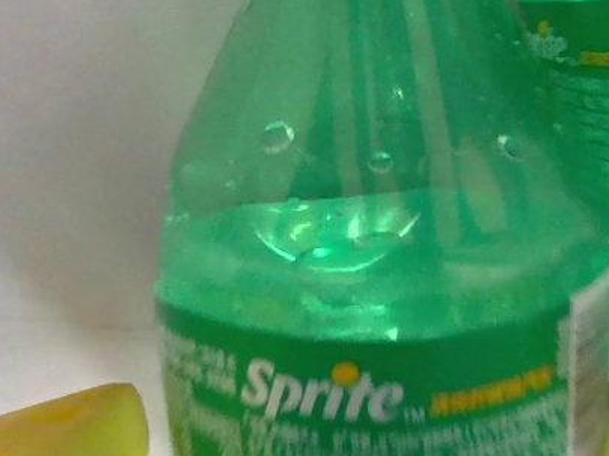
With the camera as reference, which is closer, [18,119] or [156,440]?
[18,119]

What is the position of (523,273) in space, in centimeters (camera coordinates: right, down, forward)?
(2.1, 0.4, 5.7)

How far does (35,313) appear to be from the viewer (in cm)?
10.6

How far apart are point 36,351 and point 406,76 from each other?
3.24 inches

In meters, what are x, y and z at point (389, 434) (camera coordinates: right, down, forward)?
(0.008, 0.019, 0.055)

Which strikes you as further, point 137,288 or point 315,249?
point 137,288

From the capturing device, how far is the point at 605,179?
0.07m

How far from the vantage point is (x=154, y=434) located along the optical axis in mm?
119

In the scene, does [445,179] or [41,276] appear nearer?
[445,179]

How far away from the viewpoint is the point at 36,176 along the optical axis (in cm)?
9.7

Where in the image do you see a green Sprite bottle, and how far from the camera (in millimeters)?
(376, 286), 56 millimeters

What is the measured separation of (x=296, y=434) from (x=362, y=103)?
34 millimetres

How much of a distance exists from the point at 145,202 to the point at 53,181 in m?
0.01

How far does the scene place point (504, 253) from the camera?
0.189ft

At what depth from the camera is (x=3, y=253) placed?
3.97 inches

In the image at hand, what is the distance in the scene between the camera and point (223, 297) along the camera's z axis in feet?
0.20

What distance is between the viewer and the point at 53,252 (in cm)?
10.2

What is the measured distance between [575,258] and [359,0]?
0.04m
